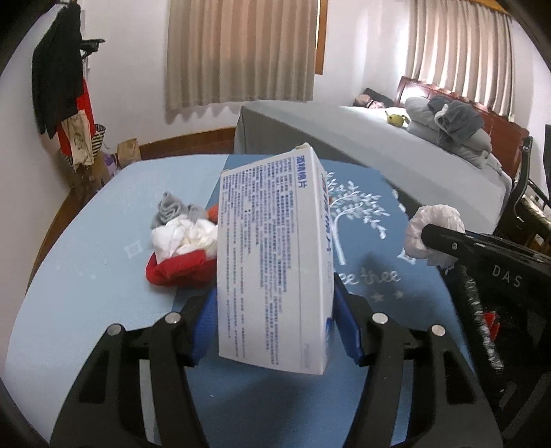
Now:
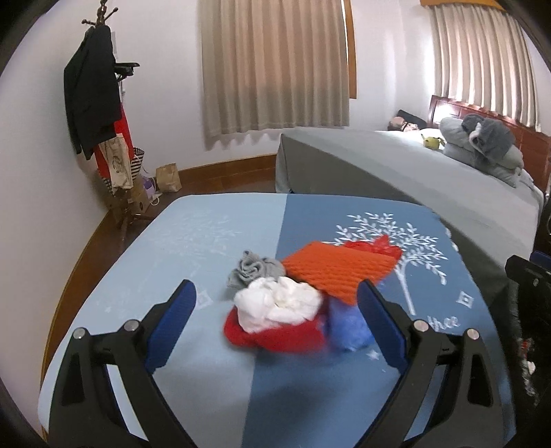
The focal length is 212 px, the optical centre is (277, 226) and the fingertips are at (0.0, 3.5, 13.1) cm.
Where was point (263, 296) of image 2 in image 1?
[174, 230]
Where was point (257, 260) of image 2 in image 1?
[175, 201]
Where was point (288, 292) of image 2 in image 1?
[203, 232]
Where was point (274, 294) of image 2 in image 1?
[186, 231]
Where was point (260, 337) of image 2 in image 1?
[162, 265]
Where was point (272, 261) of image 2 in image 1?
[197, 207]
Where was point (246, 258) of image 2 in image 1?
[164, 199]
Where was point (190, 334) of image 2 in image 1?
[120, 280]
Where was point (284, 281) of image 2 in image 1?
[202, 223]
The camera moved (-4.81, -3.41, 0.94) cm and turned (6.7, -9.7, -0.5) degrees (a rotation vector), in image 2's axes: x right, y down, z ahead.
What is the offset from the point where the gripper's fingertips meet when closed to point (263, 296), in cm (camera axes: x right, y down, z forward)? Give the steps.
Same point in image 1: (174, 230)
Lens distortion: too large to triangulate
Estimated depth ≈ 17.1 cm
Right of the camera ≈ -1.2 cm
Down from the camera ≈ 5.8 cm
Offset = (right, down, depth) - fingertips = (-1.2, 5.8, 17.1) - (0.0, 3.5, 13.1) = (-1.2, 2.3, 4.0) cm
Between the fingers? no
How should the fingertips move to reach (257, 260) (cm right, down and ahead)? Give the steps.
Same point in image 1: (175, 201)
Lens distortion: too large to triangulate
Estimated depth ≈ 20.1 cm
Right of the camera = (x - centre x) × depth / focal length = (257 - 277) × 20.1 / 212 = -1.9 cm
Down from the camera = (y - centre y) × depth / focal length = (260 - 226) × 20.1 / 212 = 3.2 cm
Offset = (right, down, depth) - fingertips = (-1.9, 3.2, 20.1) - (0.0, 3.5, 13.1) = (-1.9, -0.3, 7.0) cm
Between the fingers? no
